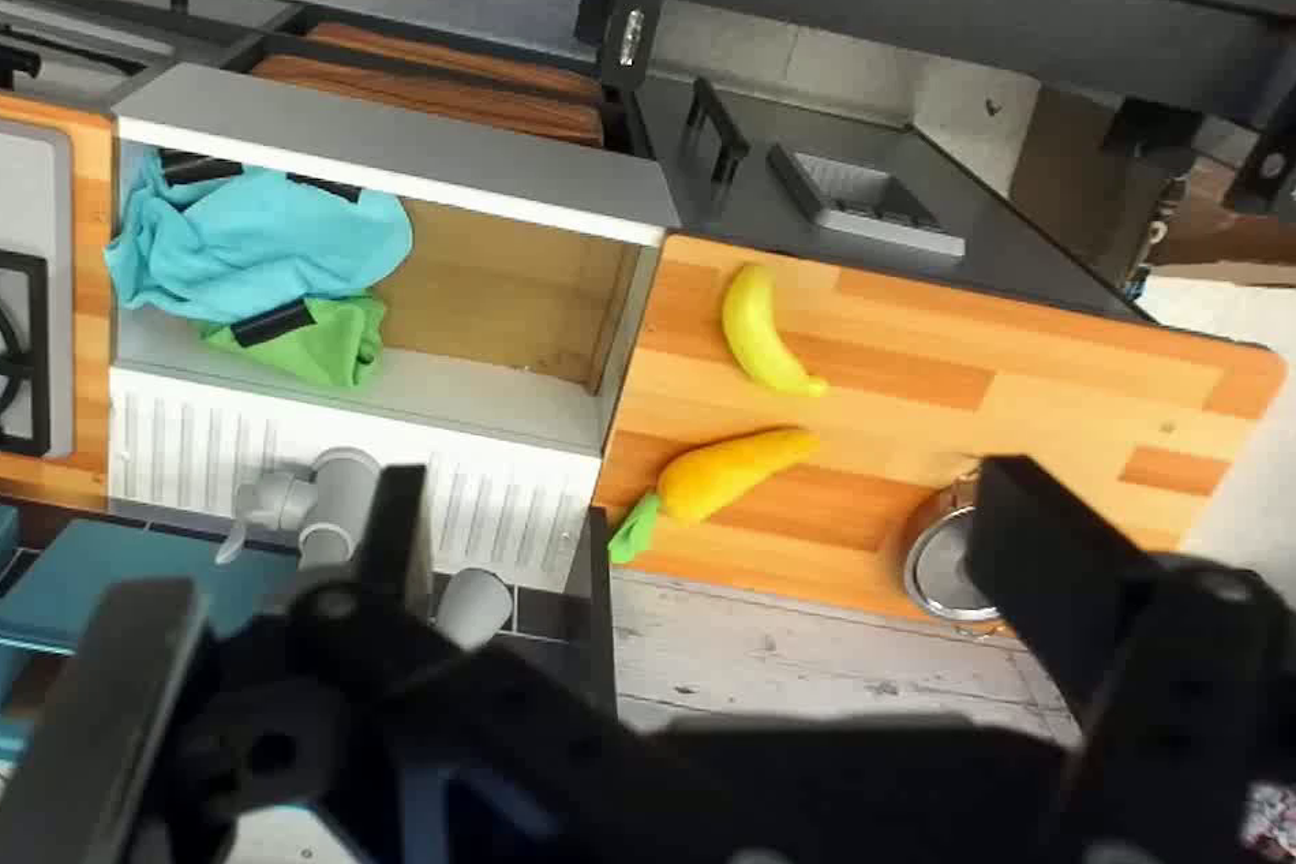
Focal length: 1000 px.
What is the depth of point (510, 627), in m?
0.72
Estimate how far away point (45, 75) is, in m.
0.66
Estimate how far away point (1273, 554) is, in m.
1.39
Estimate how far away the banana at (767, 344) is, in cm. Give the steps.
Actual size ≈ 8.9 cm
Edge pixels: (734, 274), (791, 395)
Apparent size = sqrt((791 - 734)^2 + (395 - 274)^2) = 134 px
Depth = focal length * actual size / apparent size = 1000 * 8.9 / 134 = 66.4 cm
